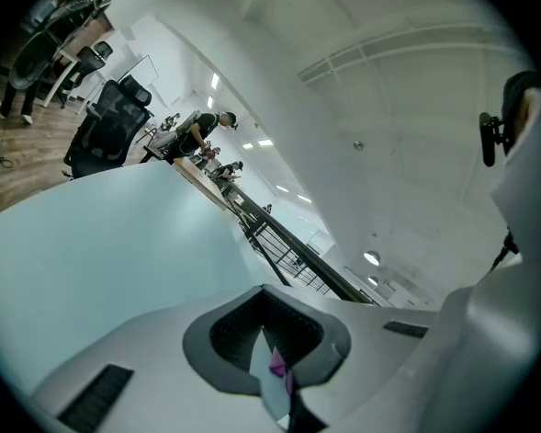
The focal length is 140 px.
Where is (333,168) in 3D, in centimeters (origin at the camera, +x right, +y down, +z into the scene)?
(164.7, -123.1, 330.9)

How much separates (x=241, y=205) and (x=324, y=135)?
2512 mm

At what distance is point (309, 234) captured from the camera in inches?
231.51

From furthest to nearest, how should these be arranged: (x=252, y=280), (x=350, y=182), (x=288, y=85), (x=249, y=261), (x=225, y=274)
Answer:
(x=350, y=182) → (x=288, y=85) → (x=249, y=261) → (x=252, y=280) → (x=225, y=274)

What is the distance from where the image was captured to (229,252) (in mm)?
584

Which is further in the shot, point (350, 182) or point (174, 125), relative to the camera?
point (174, 125)

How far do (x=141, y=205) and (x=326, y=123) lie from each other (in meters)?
3.533

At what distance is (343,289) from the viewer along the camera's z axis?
541 millimetres

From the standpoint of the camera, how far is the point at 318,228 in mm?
6041

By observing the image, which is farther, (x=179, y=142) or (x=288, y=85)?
(x=288, y=85)

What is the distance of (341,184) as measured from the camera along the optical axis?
11.605 ft

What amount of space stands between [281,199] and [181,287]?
259.37 inches

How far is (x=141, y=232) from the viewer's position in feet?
0.779

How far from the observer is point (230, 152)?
6.146 metres

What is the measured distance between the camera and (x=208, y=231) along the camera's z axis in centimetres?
57.5

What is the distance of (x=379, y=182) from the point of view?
2771 mm

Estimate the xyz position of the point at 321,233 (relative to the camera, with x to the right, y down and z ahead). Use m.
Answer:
(2.316, 0.748, 6.021)

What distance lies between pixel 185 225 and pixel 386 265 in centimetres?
654.3

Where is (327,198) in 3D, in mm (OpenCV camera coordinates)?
(1707, -546, 3968)

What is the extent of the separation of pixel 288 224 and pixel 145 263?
601.4cm

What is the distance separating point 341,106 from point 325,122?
1.702ft

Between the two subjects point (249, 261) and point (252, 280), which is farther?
point (249, 261)

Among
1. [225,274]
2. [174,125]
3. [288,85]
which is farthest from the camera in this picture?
[174,125]
